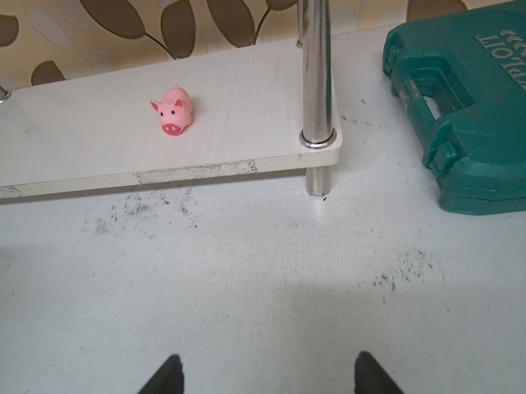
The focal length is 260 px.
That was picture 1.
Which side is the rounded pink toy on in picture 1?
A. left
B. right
A. left
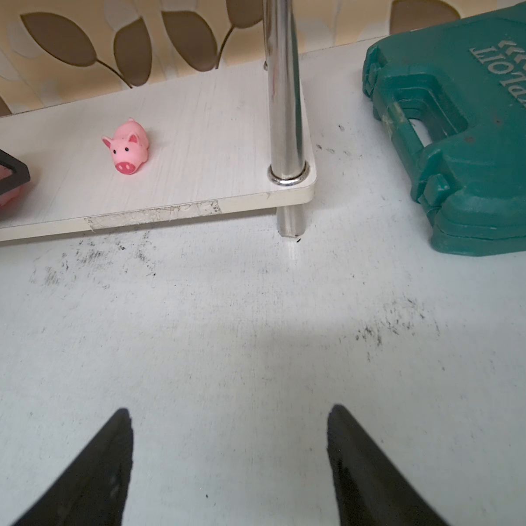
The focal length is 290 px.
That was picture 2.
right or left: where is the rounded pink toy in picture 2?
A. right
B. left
B. left
